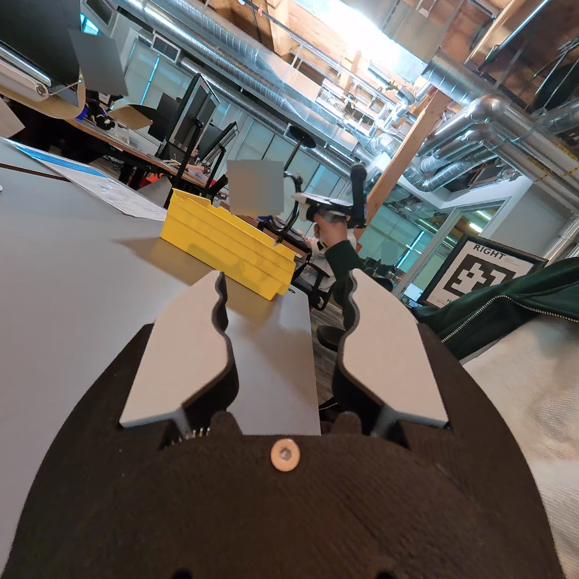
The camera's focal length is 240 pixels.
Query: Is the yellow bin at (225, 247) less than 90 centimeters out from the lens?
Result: yes
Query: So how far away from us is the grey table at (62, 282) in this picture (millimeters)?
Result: 237 millimeters
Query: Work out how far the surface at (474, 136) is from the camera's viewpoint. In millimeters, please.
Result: 2262 millimeters
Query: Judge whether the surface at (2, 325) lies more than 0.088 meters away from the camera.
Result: yes
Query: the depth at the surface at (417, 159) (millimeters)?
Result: 3690 millimeters
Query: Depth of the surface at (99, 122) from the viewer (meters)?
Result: 2.317 meters
